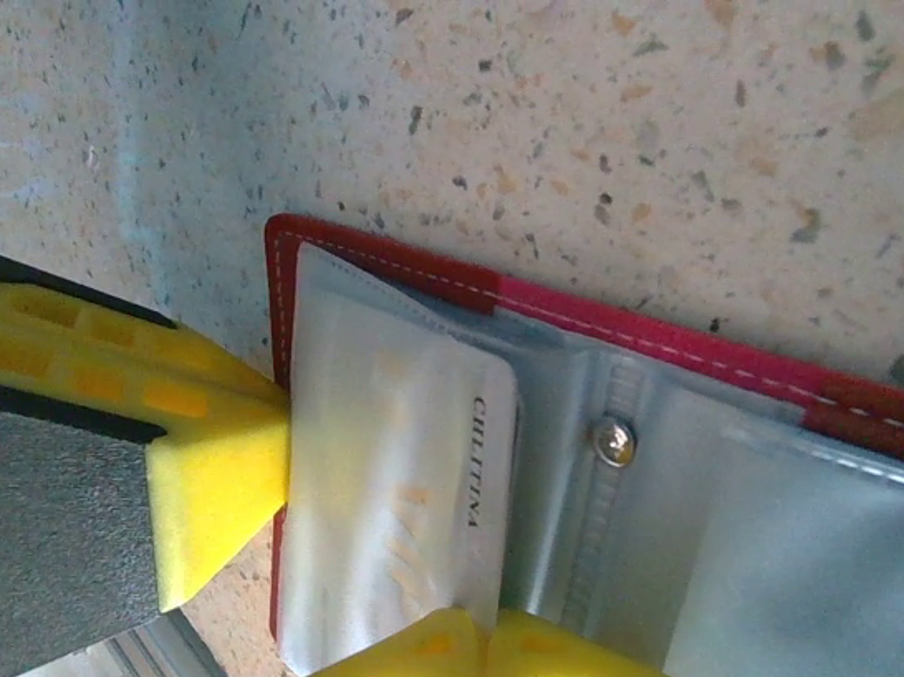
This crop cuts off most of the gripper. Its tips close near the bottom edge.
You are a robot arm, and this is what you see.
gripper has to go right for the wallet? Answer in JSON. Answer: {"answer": true}
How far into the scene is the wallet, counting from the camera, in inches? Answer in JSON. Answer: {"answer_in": 2.8}
